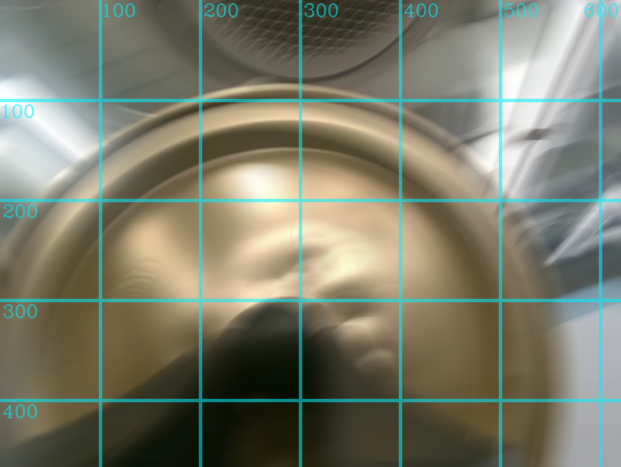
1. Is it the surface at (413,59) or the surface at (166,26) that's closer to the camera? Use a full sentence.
Of the two, the surface at (413,59) and the surface at (166,26), the one nearest the camera is the surface at (166,26).
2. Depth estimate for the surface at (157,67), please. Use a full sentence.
The scene depth at the surface at (157,67) is 2.18 m.
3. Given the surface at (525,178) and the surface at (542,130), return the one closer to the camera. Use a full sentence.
Comparing the surface at (525,178) and the surface at (542,130), the smaller distance from the camera belongs to the surface at (542,130).
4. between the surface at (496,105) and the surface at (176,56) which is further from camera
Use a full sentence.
Between the surface at (496,105) and the surface at (176,56), the greater distance from the camera belongs to the surface at (496,105).
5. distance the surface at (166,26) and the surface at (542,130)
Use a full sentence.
The distance separating the surface at (166,26) and the surface at (542,130) is roughly 1.72 m.
